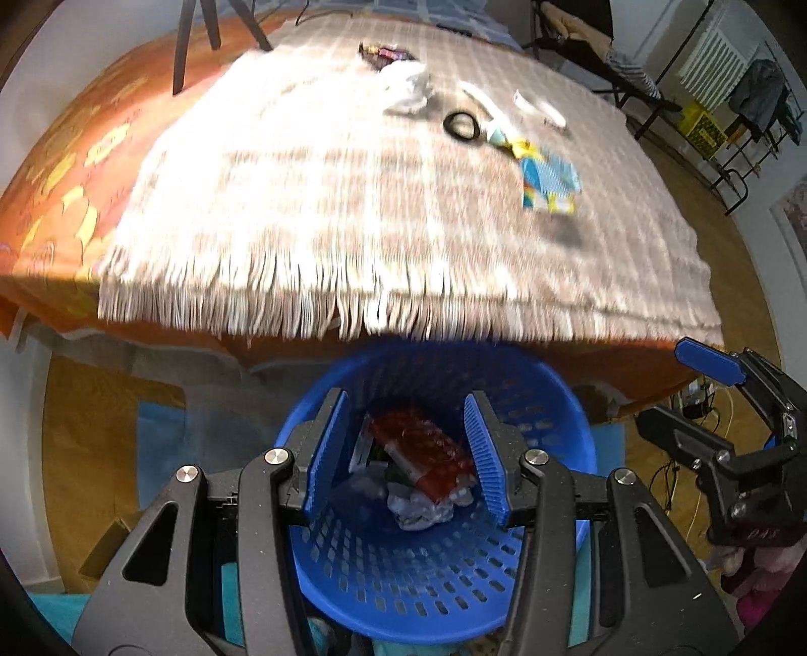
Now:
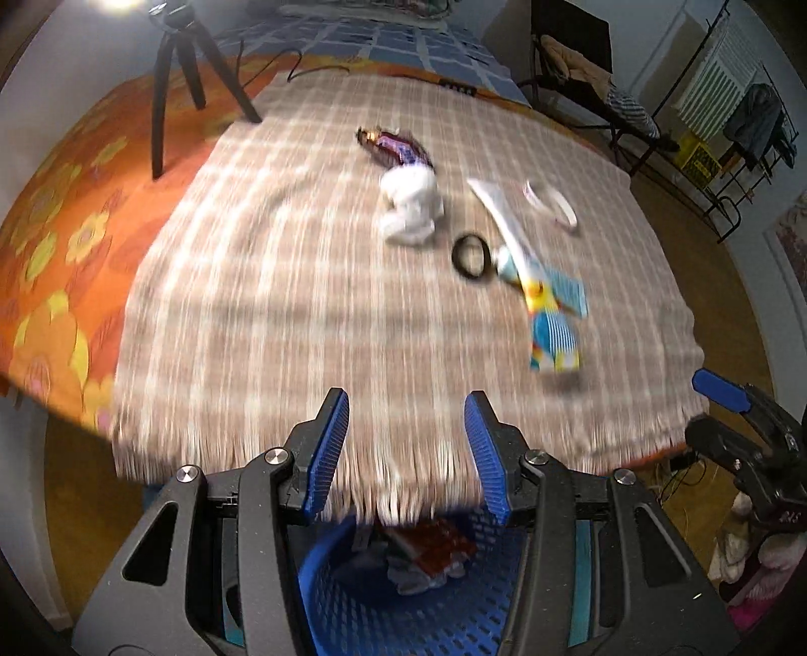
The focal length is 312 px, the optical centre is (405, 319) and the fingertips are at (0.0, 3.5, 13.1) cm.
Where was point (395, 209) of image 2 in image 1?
[390, 89]
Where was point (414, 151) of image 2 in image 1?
[409, 57]
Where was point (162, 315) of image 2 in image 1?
[173, 168]
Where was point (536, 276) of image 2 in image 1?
[523, 136]
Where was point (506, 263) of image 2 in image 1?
[495, 131]
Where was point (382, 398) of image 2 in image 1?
[375, 215]
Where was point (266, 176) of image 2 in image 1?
[277, 78]
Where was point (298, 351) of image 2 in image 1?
[297, 181]
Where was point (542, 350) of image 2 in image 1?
[534, 189]
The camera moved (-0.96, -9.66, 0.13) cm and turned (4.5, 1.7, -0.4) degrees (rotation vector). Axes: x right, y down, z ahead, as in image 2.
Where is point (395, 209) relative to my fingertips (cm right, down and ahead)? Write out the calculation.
In image 1: (390, 89)
Lens distortion: too large to triangulate
Depth by eye ≈ 24.7 cm
Right of the camera ≈ -0.8 cm
Down from the camera ≈ -9.1 cm
From the fingertips = (right, down, depth) − fingertips = (-0.8, -9.1, 24.7) − (0.0, 3.5, 13.1) = (-0.8, -12.6, 11.6) cm
Between the fingers? no
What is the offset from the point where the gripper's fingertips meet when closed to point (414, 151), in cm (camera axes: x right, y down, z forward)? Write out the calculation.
In image 1: (409, 57)
Lens distortion: too large to triangulate
Depth by eye ≈ 26.2 cm
Right of the camera ≈ 0.9 cm
Down from the camera ≈ -15.8 cm
From the fingertips = (right, down, depth) − fingertips = (0.9, -15.8, 26.2) − (0.0, 3.5, 13.1) = (0.9, -19.3, 13.1) cm
Between the fingers? no
